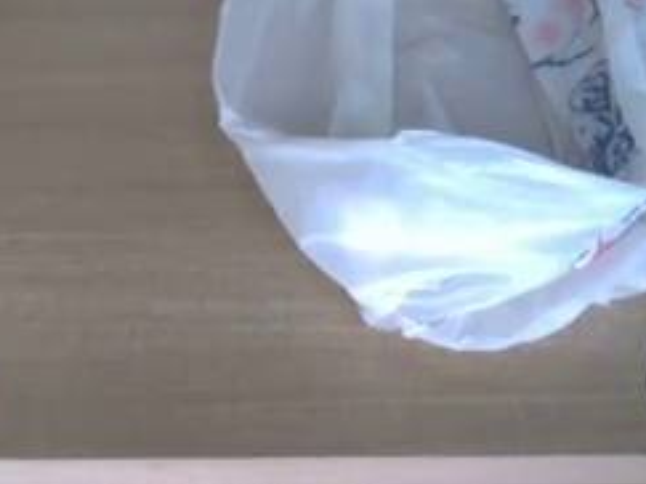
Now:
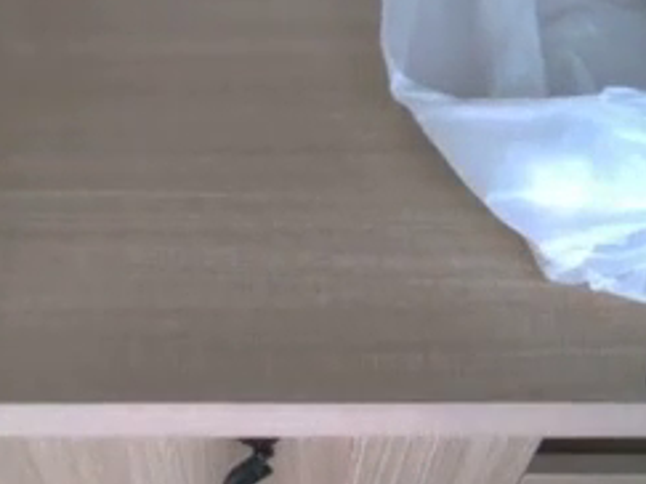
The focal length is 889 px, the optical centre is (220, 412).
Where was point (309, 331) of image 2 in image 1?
[119, 380]
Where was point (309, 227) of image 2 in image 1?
[135, 270]
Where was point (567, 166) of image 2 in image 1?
[375, 209]
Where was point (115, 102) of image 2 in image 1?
out of view
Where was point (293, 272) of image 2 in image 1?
[111, 318]
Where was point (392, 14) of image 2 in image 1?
[229, 47]
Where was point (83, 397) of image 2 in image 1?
out of view
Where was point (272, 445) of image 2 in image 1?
out of view
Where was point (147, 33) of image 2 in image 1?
out of view
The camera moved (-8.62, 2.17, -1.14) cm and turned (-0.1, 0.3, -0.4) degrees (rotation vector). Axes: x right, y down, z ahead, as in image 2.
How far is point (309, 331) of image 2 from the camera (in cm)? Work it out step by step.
Match in image 1: (119, 380)
Lens distortion: small
With the camera's turn undone = (119, 380) rotated by (0.1, -0.3, 0.4) degrees = (115, 378)
Parallax in x = 115 - 309 = -194 px
Pixels from centre = 115 - 220 = -105 px
Depth = (focal length * move right - pixels from centre * move ahead) / parallax = (889 * (-8.62) - (-105) * (-1.14)) / (-194) = (-7663.18 - 119.7) / (-194) = -7782.88 / (-194) = 40.1 cm
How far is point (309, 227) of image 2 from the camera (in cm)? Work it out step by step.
Match in image 1: (135, 270)
Lens distortion: small
With the camera's turn undone = (135, 270) rotated by (0.1, -0.3, 0.4) degrees = (131, 268)
Parallax in x = 131 - 309 = -178 px
Pixels from centre = 131 - 220 = -89 px
Depth = (focal length * move right - pixels from centre * move ahead) / parallax = (889 * (-8.62) - (-89) * (-1.14)) / (-178) = (-7663.18 - 101.46) / (-178) = -7764.64 / (-178) = 43.6 cm
